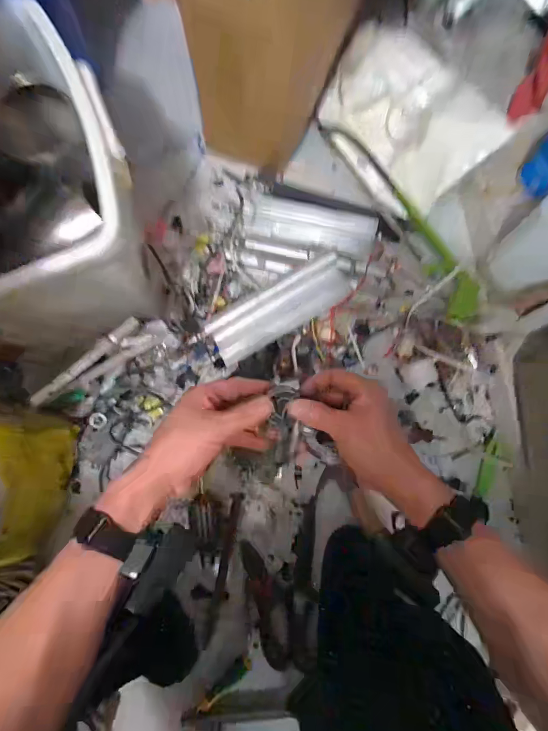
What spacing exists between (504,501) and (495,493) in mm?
19

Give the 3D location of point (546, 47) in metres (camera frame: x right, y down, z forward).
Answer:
(0.453, -0.530, 0.677)

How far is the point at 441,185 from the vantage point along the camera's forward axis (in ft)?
2.508

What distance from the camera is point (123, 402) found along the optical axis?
2.408 ft

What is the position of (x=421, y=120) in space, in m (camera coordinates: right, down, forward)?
(0.287, -0.477, 0.791)

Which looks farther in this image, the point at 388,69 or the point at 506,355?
the point at 388,69

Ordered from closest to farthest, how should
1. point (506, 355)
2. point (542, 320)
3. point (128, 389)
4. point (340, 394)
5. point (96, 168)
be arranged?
point (340, 394), point (96, 168), point (542, 320), point (506, 355), point (128, 389)

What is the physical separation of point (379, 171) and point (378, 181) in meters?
0.024

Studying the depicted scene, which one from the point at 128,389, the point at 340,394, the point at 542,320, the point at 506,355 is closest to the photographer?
the point at 340,394

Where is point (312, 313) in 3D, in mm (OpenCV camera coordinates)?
(70, -95, 743)

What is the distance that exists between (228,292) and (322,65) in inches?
19.16

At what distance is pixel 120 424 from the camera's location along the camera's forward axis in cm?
72.6

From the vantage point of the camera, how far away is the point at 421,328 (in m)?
0.730

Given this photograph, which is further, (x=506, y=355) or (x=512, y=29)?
(x=512, y=29)

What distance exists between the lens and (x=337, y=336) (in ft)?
2.431

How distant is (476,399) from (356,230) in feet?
1.253

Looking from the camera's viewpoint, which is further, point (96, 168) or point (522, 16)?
point (522, 16)

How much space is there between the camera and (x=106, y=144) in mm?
485

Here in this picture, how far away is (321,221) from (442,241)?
22.9 centimetres

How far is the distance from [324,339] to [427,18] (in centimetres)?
75.2

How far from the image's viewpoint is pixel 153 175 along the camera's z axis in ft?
2.953

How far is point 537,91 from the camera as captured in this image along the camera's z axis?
2.309ft

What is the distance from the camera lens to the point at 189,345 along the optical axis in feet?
2.404
